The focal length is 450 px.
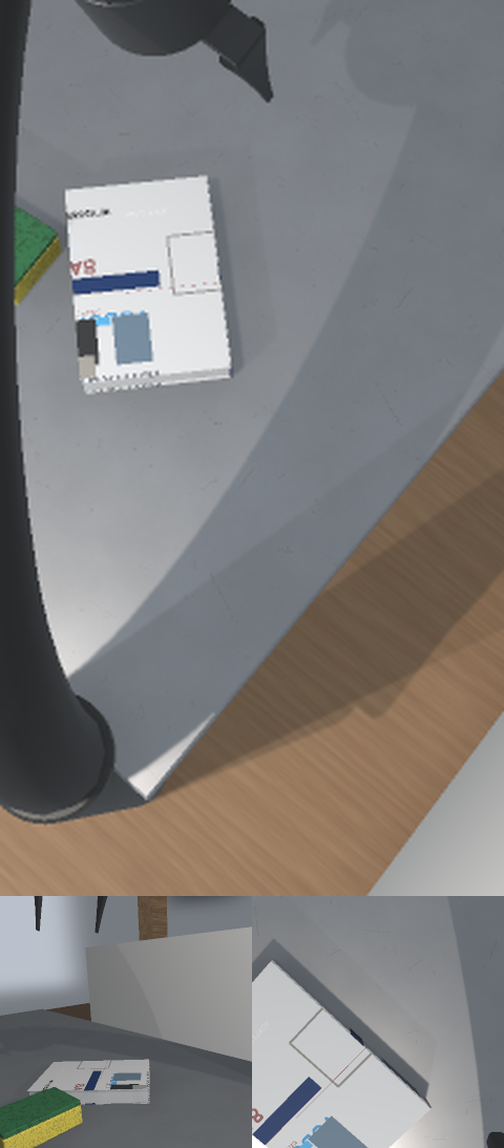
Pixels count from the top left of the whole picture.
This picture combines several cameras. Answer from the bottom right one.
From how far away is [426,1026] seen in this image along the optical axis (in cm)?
37.3

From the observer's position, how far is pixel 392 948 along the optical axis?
1.175 ft

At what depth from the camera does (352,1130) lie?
0.361 meters

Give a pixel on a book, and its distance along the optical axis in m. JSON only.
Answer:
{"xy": [303, 1082], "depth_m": 0.348}

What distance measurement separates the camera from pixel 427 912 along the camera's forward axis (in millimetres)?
356
